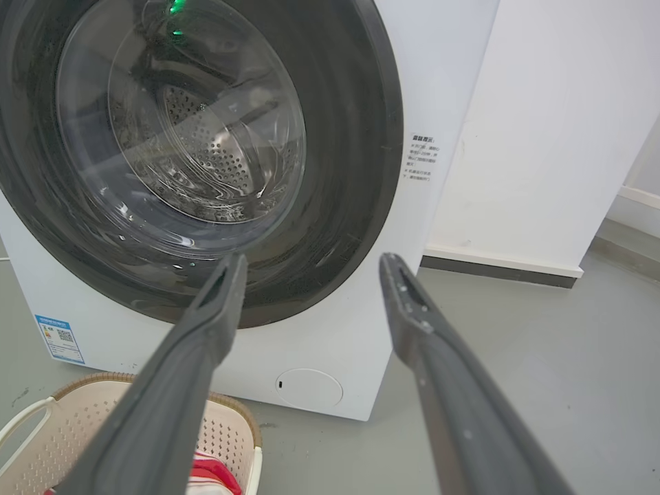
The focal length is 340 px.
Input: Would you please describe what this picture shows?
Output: A two-fingered gripper is in front of a white front-loading washing machine with a dark round door, with a light-coloured basket holding red and white fabric on the grey floor.
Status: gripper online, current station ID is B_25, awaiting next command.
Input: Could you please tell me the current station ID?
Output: The current station ID is B_25.
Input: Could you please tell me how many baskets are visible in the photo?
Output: There is one basket.
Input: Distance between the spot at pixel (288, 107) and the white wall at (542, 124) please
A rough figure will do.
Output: 31 inches
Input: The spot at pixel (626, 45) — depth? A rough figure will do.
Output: 30 inches
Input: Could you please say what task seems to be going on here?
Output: Doing the laundry
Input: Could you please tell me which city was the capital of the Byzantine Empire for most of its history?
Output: Constantinople
